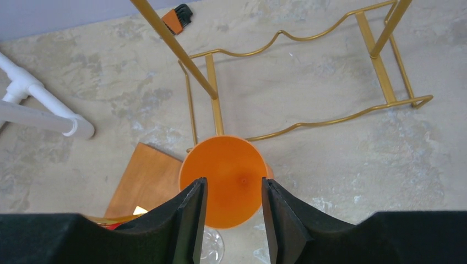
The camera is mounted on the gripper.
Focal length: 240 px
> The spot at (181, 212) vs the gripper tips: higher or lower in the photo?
In the photo, the spot at (181, 212) appears lower than the gripper tips.
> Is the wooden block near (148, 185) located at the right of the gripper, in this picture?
No
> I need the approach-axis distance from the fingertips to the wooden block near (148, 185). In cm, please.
The wooden block near (148, 185) is 12.2 centimeters ahead.
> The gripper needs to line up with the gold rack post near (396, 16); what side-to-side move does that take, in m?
About 0.172 meters to the right.
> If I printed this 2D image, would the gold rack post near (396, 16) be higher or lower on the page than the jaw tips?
In the 2D image, the gold rack post near (396, 16) appears higher than the jaw tips.
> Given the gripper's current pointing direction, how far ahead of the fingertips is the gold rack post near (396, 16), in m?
About 0.183 meters along the axis.
